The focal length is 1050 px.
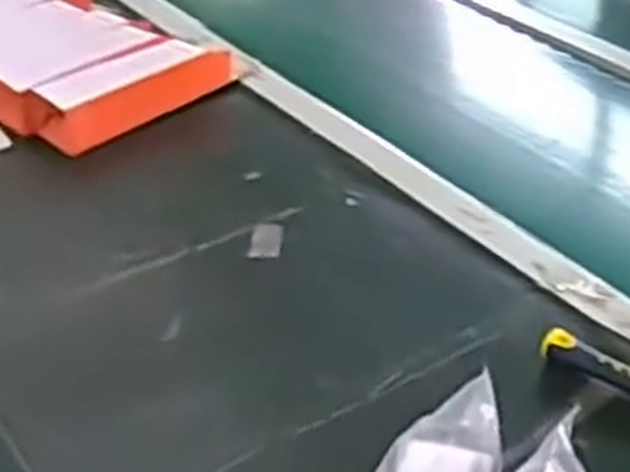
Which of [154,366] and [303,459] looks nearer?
[303,459]

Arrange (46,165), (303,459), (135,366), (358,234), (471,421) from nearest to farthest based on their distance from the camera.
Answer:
(471,421)
(303,459)
(135,366)
(358,234)
(46,165)

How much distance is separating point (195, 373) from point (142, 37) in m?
0.513

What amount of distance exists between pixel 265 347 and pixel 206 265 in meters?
0.114

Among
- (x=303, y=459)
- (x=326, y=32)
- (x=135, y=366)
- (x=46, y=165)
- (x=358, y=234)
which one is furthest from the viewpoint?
(x=326, y=32)

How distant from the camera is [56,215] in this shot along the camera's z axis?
38.18 inches

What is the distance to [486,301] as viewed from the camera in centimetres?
82.7

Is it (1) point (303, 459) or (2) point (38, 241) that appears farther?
(2) point (38, 241)

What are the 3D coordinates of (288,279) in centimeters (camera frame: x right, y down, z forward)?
(-2.2, 3.6, 87.7)

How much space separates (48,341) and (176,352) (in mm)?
97

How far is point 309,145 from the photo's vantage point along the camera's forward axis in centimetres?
106.5

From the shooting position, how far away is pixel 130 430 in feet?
2.484

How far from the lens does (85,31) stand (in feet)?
3.906

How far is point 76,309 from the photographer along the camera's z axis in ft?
2.780

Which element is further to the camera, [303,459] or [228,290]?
[228,290]

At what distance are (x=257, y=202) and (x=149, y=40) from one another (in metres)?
0.279

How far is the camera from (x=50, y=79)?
1.095m

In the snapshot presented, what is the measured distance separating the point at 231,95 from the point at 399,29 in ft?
4.760

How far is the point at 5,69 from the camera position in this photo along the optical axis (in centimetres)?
110.5

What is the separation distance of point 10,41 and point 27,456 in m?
0.578

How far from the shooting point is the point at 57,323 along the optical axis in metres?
0.830

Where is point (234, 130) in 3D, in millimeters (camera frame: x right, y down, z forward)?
(-82, -108, 1082)

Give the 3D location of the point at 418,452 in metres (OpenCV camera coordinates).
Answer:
(0.059, 0.123, 0.603)
